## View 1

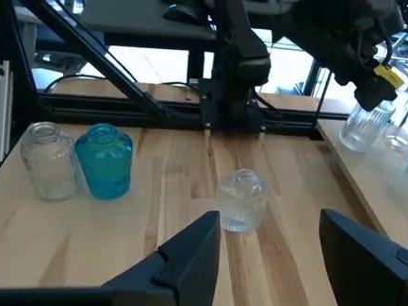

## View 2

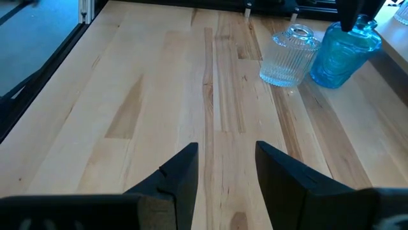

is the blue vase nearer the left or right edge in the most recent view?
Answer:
right
